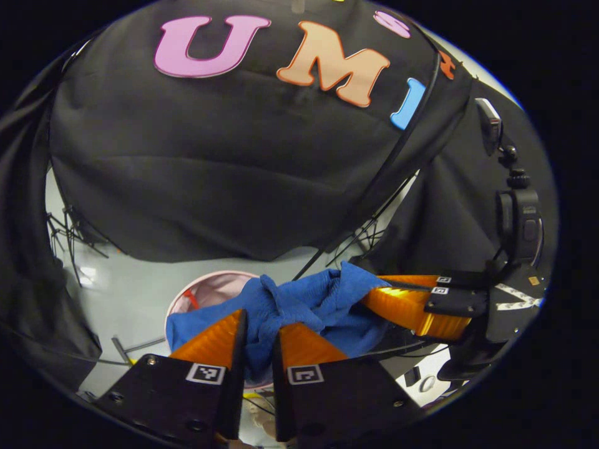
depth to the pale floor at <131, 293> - 677 mm
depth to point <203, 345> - 80 mm
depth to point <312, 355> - 80 mm
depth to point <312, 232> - 828 mm
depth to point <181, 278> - 834 mm
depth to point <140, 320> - 619 mm
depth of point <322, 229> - 823 mm
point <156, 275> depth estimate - 792 mm
